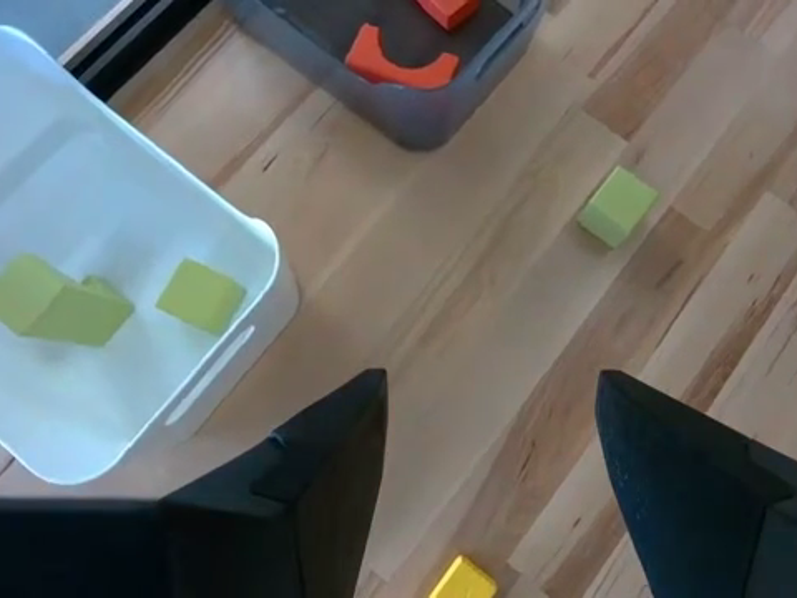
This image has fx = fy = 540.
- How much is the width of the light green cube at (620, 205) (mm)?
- Around 39 millimeters across.
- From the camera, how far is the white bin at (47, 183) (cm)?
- The depth is 31.6 centimeters.
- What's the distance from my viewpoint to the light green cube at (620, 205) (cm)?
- 30.6 centimeters, roughly.
